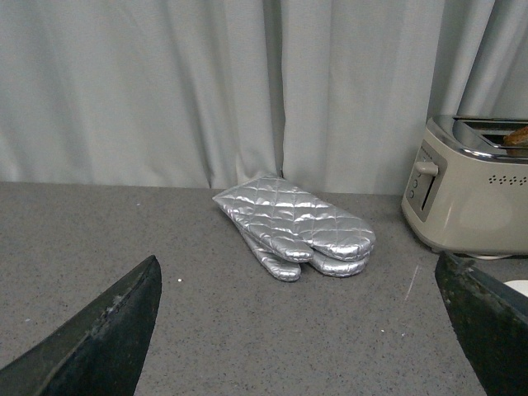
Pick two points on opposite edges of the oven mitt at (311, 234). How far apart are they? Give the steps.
True size: about 27.7 cm
Endpoints: (226, 190), (365, 263)
Size in pixels = sqrt((365 - 226)^2 + (263 - 190)^2) = 157 px
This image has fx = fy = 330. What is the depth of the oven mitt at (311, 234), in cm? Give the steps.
Distance = focal length * true size / size in pixels = 330 * 27.7 / 157 = 58.2 cm
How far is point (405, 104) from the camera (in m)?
0.57
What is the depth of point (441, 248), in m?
0.52
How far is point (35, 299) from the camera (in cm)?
44.1
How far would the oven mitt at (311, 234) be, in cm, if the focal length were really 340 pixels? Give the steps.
Distance = focal length * true size / size in pixels = 340 * 27.7 / 157 = 60.0 cm
